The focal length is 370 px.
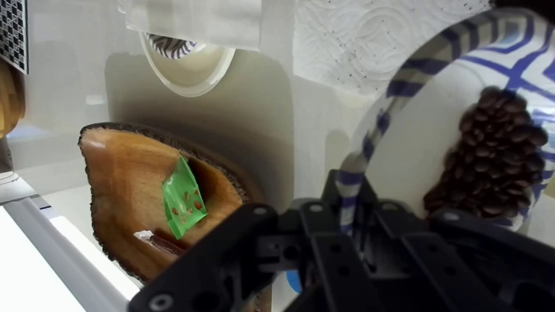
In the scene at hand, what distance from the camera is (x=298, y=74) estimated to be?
366 mm

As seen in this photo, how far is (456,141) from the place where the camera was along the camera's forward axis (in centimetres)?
27.7

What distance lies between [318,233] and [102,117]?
0.707 m

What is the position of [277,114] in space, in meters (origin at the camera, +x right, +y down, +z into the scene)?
(0.000, -0.044, 0.397)

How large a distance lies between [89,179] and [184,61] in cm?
32.9

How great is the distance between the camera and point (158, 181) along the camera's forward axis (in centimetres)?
57.0

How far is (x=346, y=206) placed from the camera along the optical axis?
14.0 cm

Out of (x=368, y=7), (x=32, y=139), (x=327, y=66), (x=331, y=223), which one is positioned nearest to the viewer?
(x=331, y=223)

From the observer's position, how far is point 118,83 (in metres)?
0.632

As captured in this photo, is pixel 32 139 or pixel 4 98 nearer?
pixel 4 98

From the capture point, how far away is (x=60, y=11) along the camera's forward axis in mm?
741

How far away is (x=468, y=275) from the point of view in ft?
0.275

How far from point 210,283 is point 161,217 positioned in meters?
0.531

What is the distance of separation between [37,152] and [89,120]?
0.459 metres

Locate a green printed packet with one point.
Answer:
[184, 203]

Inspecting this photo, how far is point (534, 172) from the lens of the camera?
0.221 metres

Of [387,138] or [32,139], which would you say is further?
[32,139]

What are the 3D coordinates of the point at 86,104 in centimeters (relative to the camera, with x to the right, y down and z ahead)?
(-39.1, -10.5, 75.4)

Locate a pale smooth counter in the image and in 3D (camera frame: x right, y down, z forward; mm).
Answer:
(65, 81), at (-466, -165, 806)
